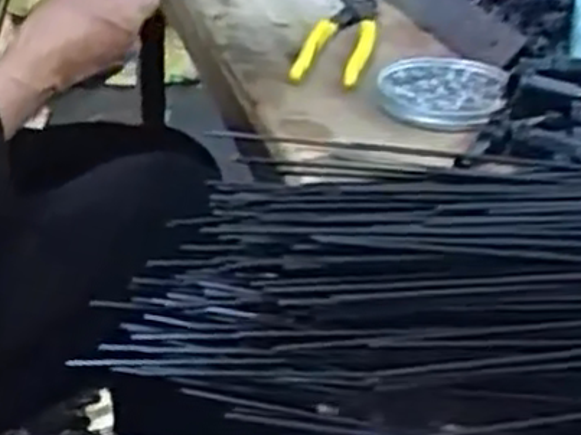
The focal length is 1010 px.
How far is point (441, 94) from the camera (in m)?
0.675
